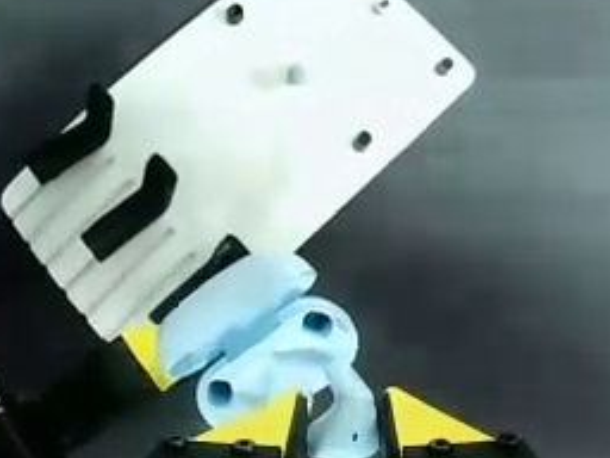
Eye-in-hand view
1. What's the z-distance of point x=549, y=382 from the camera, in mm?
309 mm
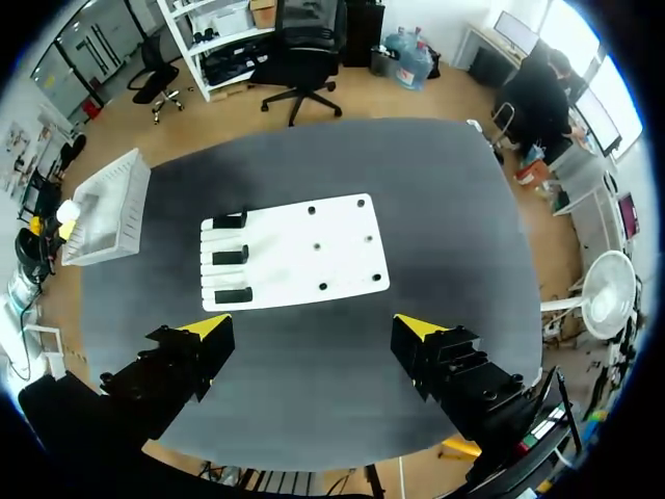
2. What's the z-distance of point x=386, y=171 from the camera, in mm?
377 mm
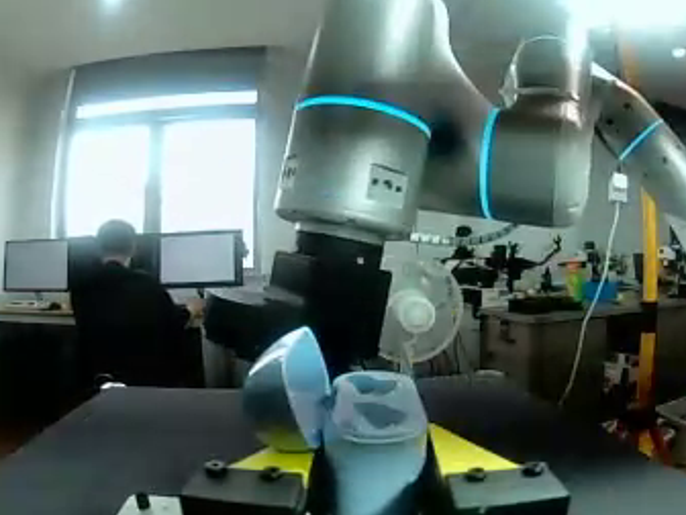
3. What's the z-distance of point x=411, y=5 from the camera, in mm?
252 mm
